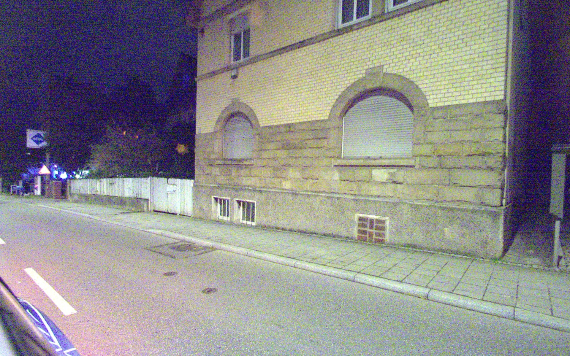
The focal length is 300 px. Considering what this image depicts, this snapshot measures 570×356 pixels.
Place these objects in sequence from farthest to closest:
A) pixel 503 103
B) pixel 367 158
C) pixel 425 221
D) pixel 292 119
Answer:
pixel 292 119 → pixel 367 158 → pixel 425 221 → pixel 503 103

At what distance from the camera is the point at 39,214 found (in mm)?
14741

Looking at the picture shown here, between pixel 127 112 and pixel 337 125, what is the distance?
127 feet

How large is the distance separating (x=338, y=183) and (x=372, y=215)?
3.54 feet

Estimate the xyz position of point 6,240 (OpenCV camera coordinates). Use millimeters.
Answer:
(-7057, 1598, 7639)

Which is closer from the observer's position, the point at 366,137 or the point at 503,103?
the point at 503,103

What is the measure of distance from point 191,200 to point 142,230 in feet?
8.32

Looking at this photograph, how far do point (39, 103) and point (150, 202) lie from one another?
21.9 metres

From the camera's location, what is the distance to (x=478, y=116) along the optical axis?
513 centimetres

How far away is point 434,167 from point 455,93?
1.37 meters

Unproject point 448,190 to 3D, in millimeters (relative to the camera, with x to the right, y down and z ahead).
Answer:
(3088, 245, 5440)

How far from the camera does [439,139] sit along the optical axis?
18.3ft

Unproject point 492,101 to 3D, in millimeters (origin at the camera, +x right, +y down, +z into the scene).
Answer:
(3600, -1245, 5037)

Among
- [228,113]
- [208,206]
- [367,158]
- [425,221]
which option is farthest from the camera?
[208,206]

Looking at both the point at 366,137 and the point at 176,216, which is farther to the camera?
the point at 176,216

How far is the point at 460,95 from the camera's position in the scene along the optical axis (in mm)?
5338

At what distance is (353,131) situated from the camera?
697 centimetres

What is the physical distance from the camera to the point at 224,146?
10187mm

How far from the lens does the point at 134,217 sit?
1177cm

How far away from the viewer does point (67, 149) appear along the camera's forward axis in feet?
88.0

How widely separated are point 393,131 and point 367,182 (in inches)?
46.9

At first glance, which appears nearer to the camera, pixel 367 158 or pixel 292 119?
pixel 367 158

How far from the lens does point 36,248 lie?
6.73 metres
